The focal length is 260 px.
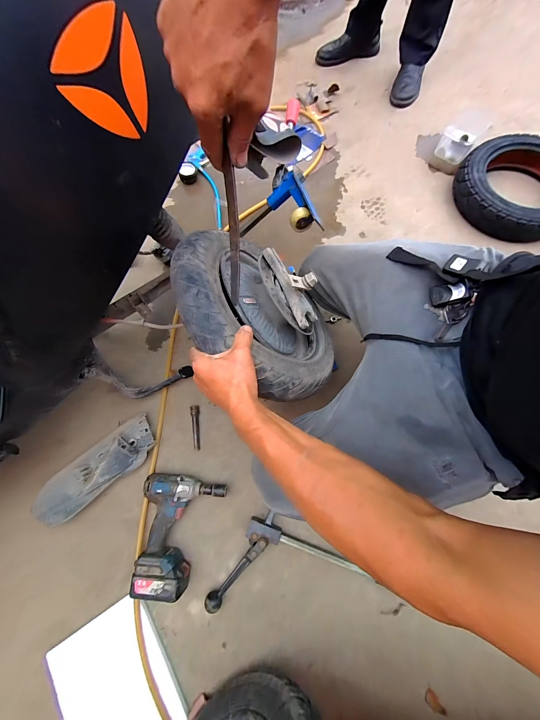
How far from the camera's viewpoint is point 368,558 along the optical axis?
0.222m

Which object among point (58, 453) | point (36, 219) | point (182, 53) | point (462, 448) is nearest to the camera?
point (182, 53)

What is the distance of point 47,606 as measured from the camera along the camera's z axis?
60.6 centimetres

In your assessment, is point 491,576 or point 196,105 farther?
point 196,105

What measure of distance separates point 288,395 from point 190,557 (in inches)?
20.94

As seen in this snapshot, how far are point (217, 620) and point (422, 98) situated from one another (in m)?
1.881

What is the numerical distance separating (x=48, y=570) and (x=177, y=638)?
0.357 meters

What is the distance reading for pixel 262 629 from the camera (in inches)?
23.41

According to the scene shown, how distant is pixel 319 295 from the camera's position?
612mm

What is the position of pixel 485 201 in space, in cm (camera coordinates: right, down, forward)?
(67.6, -49.6, 82.2)

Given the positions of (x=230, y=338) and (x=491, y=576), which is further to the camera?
(x=230, y=338)

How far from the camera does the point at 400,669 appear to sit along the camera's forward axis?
62.2 cm

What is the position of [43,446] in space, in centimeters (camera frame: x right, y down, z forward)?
(-66.2, 25.2, 76.7)

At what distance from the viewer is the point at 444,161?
0.948m

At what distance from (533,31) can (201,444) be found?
2231 mm

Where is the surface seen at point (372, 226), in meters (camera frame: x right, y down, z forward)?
(0.361, -0.468, 0.921)

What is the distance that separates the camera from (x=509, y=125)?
1009mm

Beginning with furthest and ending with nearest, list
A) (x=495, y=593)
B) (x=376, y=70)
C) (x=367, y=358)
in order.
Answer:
(x=376, y=70), (x=367, y=358), (x=495, y=593)

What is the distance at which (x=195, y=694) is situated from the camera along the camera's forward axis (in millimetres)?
568

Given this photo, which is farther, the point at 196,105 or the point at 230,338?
the point at 230,338

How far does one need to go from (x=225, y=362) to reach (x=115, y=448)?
56.8 cm

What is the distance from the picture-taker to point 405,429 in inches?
15.65

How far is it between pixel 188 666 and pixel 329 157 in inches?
62.93
